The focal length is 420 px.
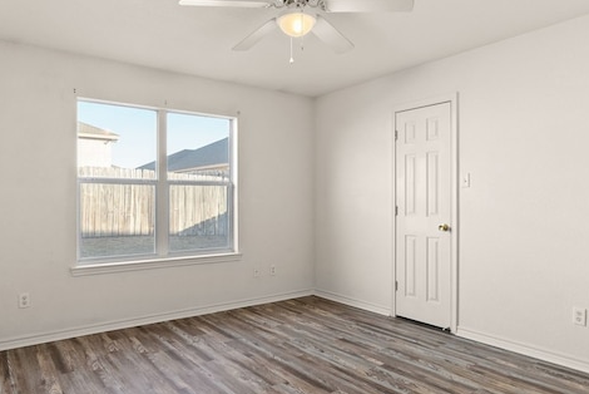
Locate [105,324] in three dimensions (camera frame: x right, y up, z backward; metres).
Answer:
(-1.80, -1.22, -4.00)

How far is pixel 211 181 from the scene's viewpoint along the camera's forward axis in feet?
15.8

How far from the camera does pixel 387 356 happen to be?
10.9ft

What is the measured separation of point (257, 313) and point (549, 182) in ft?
10.1

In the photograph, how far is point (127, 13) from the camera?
306 cm

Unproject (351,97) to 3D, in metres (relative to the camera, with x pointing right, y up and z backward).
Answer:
(0.68, 1.19, -5.05)

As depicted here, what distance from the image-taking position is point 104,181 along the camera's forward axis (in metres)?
4.14

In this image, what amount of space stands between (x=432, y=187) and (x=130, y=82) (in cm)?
315

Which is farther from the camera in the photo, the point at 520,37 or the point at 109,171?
the point at 109,171

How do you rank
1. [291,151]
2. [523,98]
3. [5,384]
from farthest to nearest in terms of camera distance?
[291,151]
[523,98]
[5,384]

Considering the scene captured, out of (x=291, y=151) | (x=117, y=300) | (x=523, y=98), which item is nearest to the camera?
(x=523, y=98)

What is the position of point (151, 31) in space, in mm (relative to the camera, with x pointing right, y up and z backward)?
(-1145, 1313, -3384)

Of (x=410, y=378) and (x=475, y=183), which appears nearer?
(x=410, y=378)

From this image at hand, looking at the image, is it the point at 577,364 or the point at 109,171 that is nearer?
the point at 577,364

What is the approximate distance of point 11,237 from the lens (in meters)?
3.56

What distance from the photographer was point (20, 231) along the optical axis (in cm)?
361

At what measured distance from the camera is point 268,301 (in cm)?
513

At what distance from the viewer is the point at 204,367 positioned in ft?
10.2

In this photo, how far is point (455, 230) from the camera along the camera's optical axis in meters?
3.89

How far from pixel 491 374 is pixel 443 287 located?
111 cm

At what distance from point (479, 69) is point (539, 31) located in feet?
1.74

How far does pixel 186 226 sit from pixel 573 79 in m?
3.81

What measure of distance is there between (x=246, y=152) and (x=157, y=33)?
1.85 meters
